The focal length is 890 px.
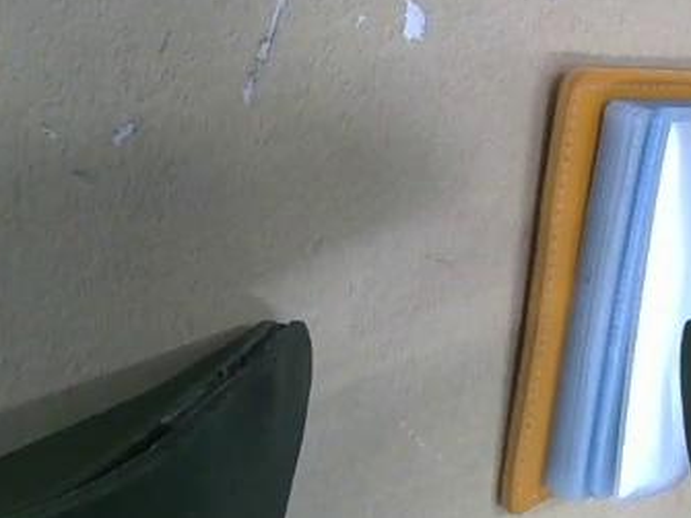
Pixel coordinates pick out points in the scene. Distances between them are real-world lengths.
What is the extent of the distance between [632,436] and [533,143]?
2.94 inches

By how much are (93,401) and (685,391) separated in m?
0.090

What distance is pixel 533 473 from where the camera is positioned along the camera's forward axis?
0.207 metres

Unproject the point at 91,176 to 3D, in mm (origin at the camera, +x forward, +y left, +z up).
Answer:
(134, 35, 12)

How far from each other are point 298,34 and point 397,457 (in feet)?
0.287

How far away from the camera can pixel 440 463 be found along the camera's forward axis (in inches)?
7.55

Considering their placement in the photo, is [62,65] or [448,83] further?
[448,83]

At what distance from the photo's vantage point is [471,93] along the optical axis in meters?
0.168

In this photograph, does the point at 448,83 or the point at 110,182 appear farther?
the point at 448,83

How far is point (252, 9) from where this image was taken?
0.456ft

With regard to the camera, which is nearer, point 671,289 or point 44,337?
point 44,337

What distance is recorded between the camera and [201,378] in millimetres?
116

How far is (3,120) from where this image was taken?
126 mm

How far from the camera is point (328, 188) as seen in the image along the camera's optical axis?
6.14 inches

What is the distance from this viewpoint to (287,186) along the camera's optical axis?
15.1 centimetres

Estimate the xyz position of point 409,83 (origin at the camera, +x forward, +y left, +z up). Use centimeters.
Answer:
(15.9, -1.2, 3.2)

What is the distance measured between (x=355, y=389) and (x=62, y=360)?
0.178ft

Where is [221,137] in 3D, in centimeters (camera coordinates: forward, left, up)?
(14.3, 1.8, 1.9)

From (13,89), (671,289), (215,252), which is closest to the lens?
(13,89)

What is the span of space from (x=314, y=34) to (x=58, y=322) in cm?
5.8

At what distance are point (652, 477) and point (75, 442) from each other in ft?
0.505

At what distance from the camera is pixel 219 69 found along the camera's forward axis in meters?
0.139

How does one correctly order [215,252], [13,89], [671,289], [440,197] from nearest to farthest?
1. [13,89]
2. [215,252]
3. [440,197]
4. [671,289]
